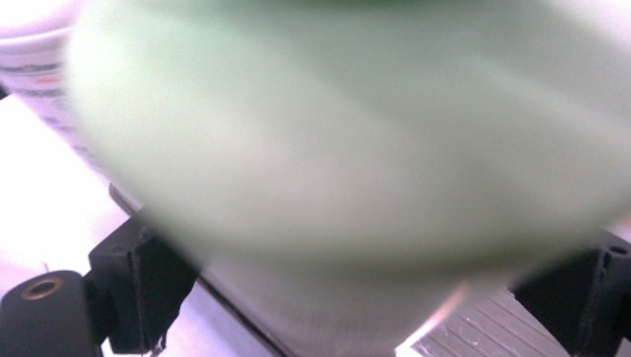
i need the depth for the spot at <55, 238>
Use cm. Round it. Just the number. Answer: 23
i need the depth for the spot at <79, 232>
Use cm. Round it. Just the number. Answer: 23
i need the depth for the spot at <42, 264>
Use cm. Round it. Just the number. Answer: 22
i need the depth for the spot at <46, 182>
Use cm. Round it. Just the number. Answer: 26
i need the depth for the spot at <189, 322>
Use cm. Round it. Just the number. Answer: 19
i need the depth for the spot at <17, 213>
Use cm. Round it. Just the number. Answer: 24
